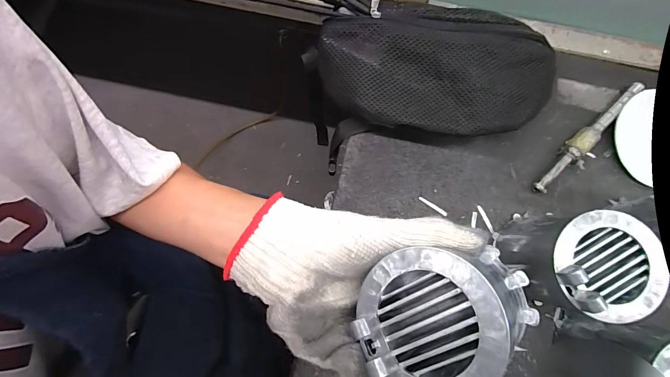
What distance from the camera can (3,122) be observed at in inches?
6.97

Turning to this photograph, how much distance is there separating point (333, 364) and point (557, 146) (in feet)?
1.21

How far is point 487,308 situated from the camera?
0.18m

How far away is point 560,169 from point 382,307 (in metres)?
0.30

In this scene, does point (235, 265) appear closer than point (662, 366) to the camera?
Yes

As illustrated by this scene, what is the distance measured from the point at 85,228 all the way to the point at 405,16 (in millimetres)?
363

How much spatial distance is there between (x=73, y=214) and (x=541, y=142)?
1.580ft

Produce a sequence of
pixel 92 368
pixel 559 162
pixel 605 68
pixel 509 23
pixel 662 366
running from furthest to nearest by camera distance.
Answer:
pixel 605 68, pixel 559 162, pixel 509 23, pixel 662 366, pixel 92 368

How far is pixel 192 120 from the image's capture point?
48.97 inches

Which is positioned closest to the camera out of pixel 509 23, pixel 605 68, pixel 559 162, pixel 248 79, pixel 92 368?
pixel 92 368

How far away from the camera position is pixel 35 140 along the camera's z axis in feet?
0.65

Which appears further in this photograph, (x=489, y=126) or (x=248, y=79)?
(x=248, y=79)

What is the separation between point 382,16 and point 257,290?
0.30m

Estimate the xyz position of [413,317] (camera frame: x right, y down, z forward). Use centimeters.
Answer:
(4.7, 7.7, 19.8)

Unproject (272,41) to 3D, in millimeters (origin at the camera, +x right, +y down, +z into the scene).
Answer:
(-227, -532, 1194)

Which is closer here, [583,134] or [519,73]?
[519,73]

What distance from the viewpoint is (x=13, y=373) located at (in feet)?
0.69

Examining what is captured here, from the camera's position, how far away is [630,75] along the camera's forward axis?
41.7 cm

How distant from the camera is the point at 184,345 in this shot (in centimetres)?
39.9

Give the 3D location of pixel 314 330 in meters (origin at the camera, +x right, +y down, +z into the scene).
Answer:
(-0.013, 0.092, 0.214)

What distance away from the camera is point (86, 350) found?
0.617 feet

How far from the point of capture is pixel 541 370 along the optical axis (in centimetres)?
34.9

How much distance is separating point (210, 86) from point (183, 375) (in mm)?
1179
